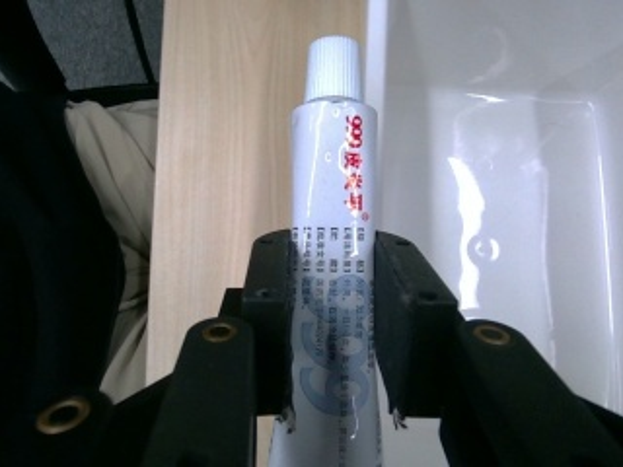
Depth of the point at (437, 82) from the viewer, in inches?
11.4 inches.
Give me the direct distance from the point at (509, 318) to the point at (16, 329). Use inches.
12.7 inches.
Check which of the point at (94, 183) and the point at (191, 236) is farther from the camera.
The point at (94, 183).
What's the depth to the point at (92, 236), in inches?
12.6 inches.
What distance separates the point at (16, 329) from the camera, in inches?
10.8 inches.
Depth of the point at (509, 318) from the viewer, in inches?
10.5 inches.
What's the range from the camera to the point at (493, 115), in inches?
11.5 inches.
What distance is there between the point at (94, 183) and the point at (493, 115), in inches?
12.6 inches.
